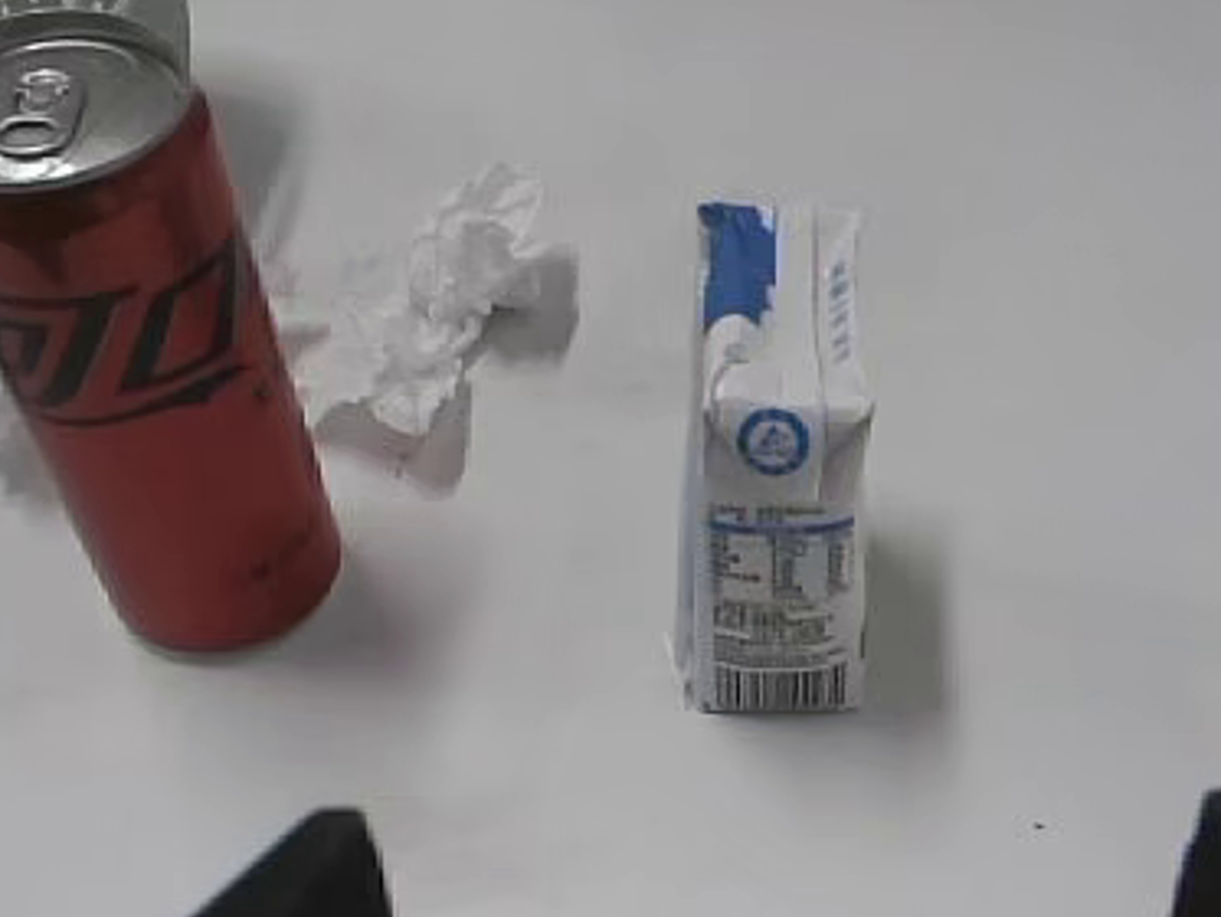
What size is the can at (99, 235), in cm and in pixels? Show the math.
Actual size ≈ 14.5 cm
Edge pixels: (0, 20), (281, 629)
Size in pixels = √((281 − 0)² + (629 − 20)²) = 671 px
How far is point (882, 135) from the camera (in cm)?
53.4
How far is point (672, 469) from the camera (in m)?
0.436
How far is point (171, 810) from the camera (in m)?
0.363
